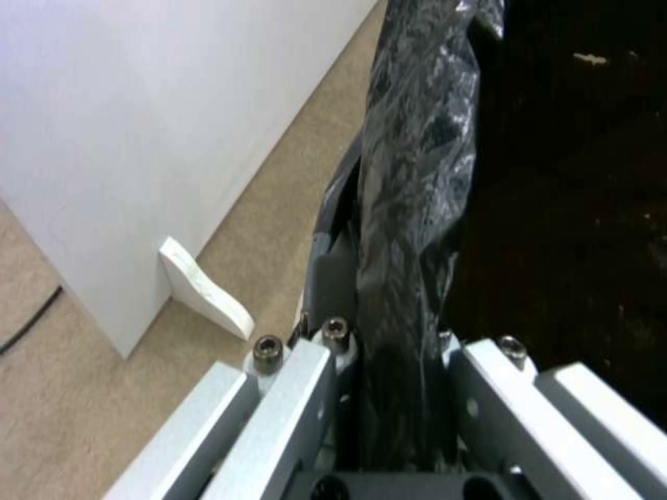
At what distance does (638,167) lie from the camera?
17.4cm

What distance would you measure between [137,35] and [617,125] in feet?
1.377

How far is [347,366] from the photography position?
0.093 metres

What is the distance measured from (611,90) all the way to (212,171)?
0.512 meters

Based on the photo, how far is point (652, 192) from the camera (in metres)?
0.176

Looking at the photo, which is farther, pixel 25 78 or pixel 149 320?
pixel 149 320

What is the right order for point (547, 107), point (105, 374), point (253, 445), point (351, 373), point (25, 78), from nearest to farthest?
1. point (253, 445)
2. point (351, 373)
3. point (547, 107)
4. point (25, 78)
5. point (105, 374)

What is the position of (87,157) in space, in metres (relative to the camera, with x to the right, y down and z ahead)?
(-0.254, -0.072, 0.348)

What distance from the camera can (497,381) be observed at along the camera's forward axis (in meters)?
0.075

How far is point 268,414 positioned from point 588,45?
178 millimetres

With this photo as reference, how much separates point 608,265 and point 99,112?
1.457 feet

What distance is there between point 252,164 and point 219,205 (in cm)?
10.3

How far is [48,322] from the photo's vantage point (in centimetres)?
52.9

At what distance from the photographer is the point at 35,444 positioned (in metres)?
0.453

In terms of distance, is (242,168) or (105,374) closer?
(105,374)

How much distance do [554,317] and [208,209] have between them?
0.507 meters

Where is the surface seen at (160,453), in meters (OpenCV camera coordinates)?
(-0.033, 0.029, 0.064)

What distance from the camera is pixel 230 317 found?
519 millimetres

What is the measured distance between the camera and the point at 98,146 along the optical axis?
1.166 ft

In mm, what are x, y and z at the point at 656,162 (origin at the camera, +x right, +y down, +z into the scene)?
(162, -33, 168)

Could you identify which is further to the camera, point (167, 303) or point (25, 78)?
point (167, 303)

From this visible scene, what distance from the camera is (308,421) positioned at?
7.6cm

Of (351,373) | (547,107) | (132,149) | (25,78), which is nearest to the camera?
(351,373)
